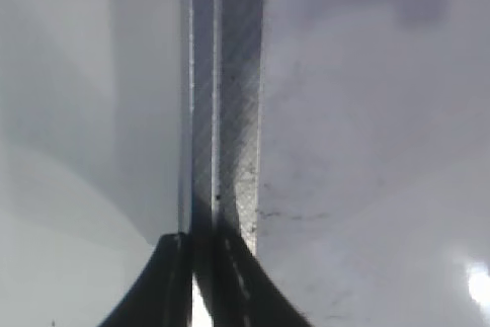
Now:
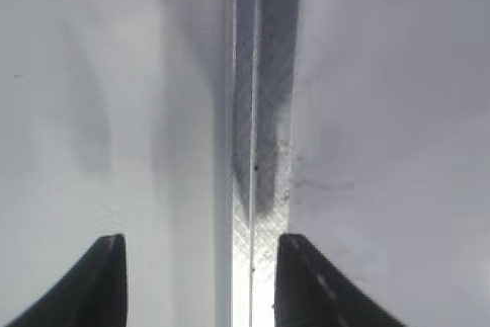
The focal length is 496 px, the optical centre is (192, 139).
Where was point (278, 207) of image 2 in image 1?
[244, 239]
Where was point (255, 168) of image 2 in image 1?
[217, 197]
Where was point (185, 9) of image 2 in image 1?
[136, 21]
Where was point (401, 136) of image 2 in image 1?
[376, 161]
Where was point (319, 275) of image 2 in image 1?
on the gripper
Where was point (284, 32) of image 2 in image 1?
[248, 48]
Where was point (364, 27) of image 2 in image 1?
[336, 43]
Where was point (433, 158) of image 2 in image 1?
[411, 185]
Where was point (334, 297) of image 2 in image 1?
on the gripper
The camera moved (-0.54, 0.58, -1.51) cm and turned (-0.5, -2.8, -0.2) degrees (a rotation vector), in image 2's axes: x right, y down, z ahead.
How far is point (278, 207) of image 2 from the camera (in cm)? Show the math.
Same point in image 1: (244, 239)
Lens distortion: small
Corrected for the turn = (244, 239) rotated by (0.5, 2.8, 0.2) degrees = (268, 235)
Shift in y = 235 - 207 = 28 px
Pixels from centre = 235 - 139 = 96 px
Depth = (focal length * move down - pixels from centre * move ahead) / shift = (496 * 0.58 - 96 * (-1.51)) / 28 = (287.68 - (-144.96)) / 28 = 432.64 / 28 = 15.5 cm
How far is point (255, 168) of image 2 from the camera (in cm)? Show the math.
Same point in image 1: (217, 197)
Lens distortion: small
Corrected for the turn = (217, 197) rotated by (0.5, 2.8, 0.2) degrees = (241, 193)
Shift in y = 193 - 168 = 25 px
Pixels from centre = 193 - 139 = 54 px
Depth = (focal length * move down - pixels from centre * move ahead) / shift = (496 * 0.58 - 54 * (-1.51)) / 25 = (287.68 - (-81.54)) / 25 = 369.22 / 25 = 14.8 cm
